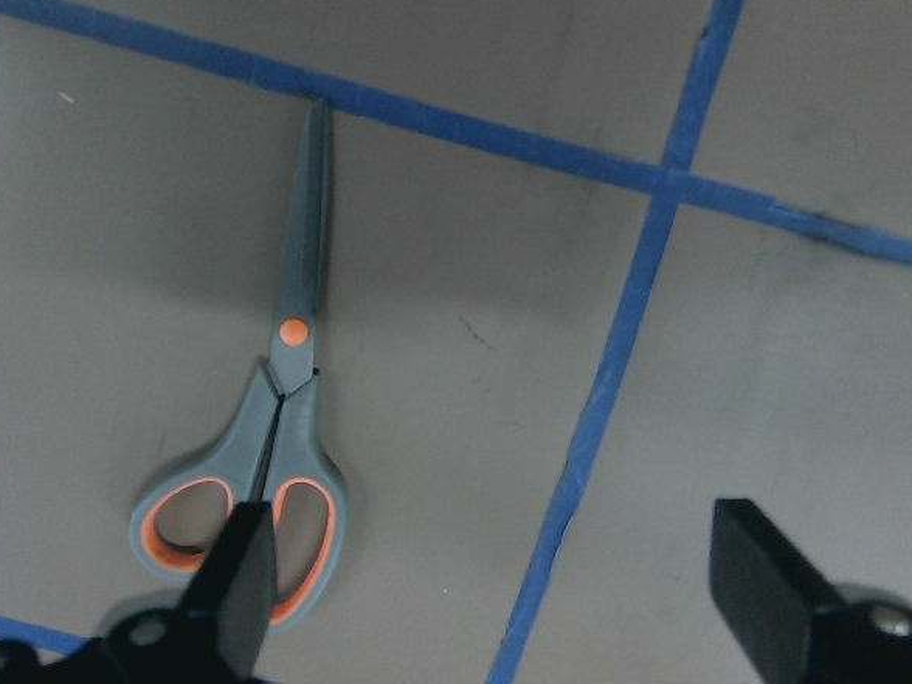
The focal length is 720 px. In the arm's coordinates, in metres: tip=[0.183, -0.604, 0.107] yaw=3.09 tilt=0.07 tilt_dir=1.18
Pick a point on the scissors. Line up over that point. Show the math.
Scissors: at (267, 452)
Going straight down, the gripper lands at: (472, 414)
Error right in the picture ≈ -0.077 m
Error up in the picture ≈ -0.013 m
Picture right, in the arm's axes = (cos(yaw), sin(yaw)) = (cos(3.09), sin(3.09)) = (-0.999, 0.052)
Picture up, in the arm's axes = (-sin(yaw), cos(yaw)) = (-0.052, -0.999)
Move = error right × picture right + error up × picture up = -0.077 × (-0.999, 0.052) + (-0.013) × (-0.052, -0.999) = (0.078, 0.009) m
Goal = tip + move = (0.183, -0.604) + (0.078, 0.009) = (0.261, -0.595) m
Distance to move = √(0.078² + 0.009²) = 0.079 m
Lined up to begin with (within 0.02 m)? 0.079 ≥ 0.02, so no
